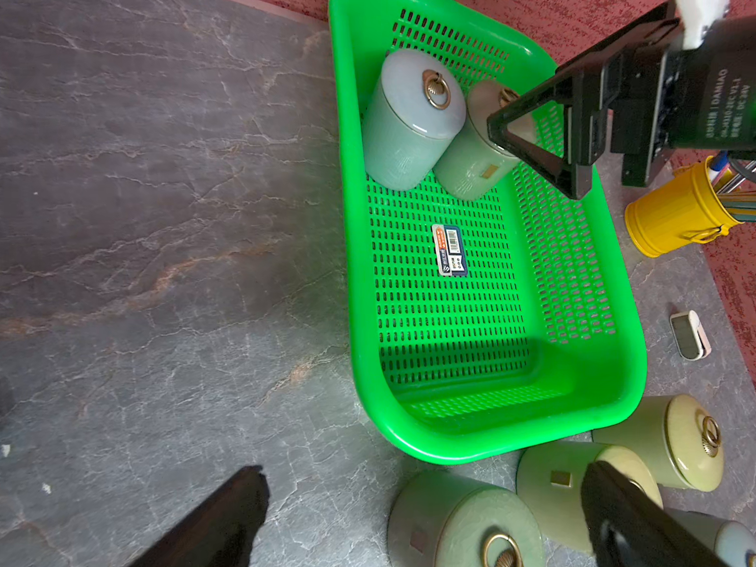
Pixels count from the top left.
Aligning the fingers with the greenish canister located at x=465, y=541, as seen in the wrist camera, takes a vertical move of 0.117 m down.
The greenish canister located at x=465, y=541 lies to the gripper's right.
I can touch the tea canister located at x=413, y=121 with my fingertips by moving 0.008 m to the left, 0.083 m up and 0.231 m forward.
To bring the tool in line with the green basket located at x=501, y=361, nudge it right.
